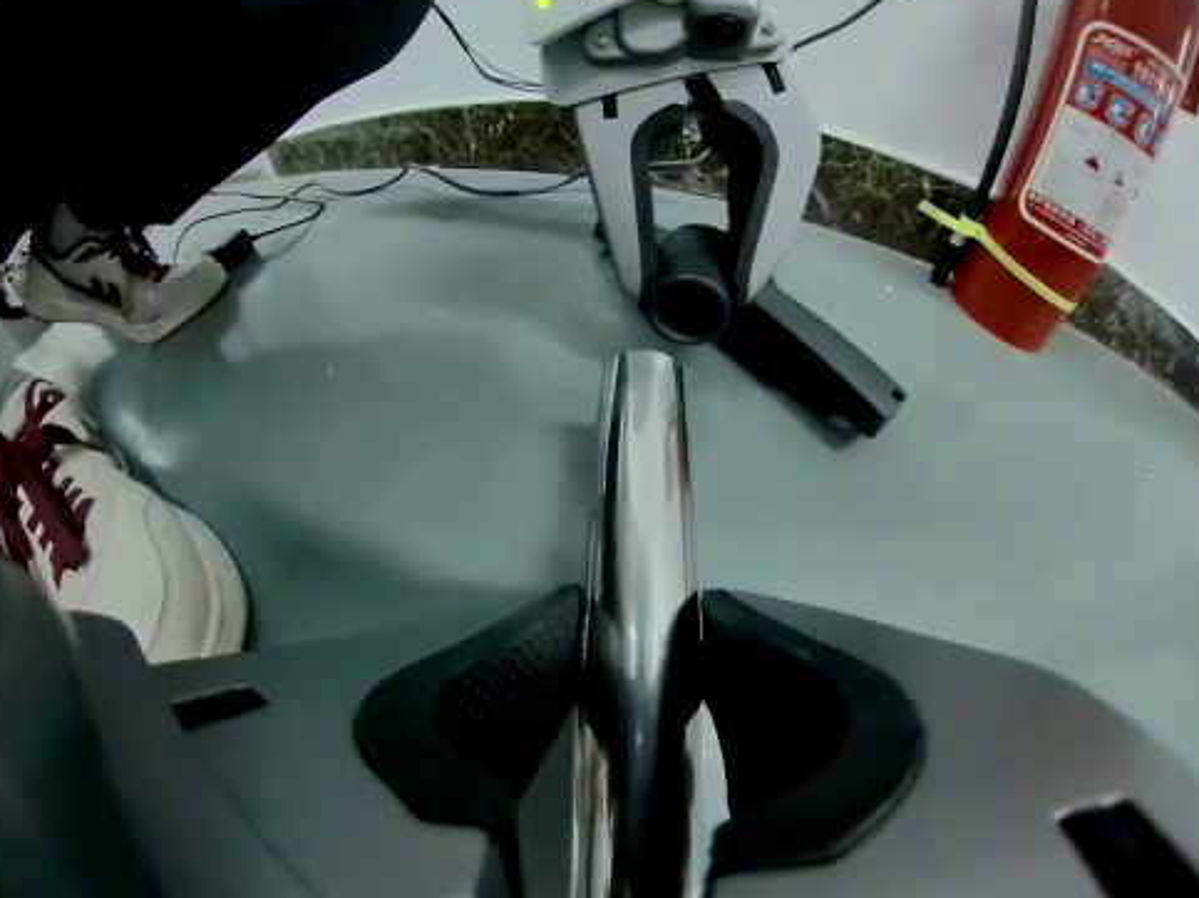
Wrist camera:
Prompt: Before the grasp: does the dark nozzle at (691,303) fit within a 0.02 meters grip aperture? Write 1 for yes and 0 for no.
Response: 0

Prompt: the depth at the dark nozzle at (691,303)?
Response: Roughly 17 centimeters.

